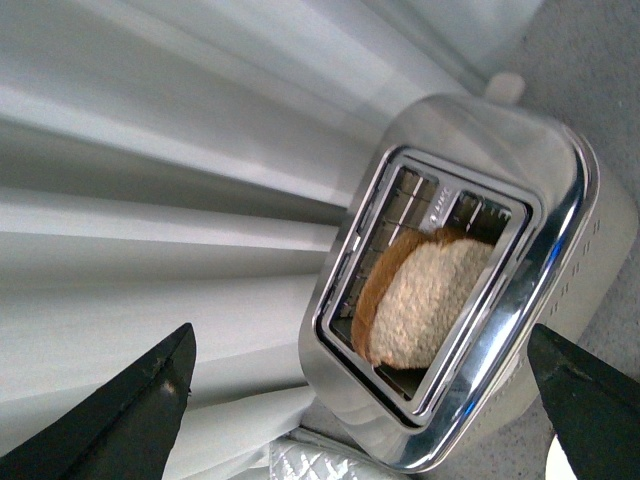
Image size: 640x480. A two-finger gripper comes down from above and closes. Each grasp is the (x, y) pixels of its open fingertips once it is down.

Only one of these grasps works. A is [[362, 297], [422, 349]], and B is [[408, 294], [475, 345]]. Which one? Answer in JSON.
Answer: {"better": "A", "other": "finger_hits_object"}

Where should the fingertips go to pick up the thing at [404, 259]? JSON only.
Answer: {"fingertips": [[364, 277], [441, 333]]}

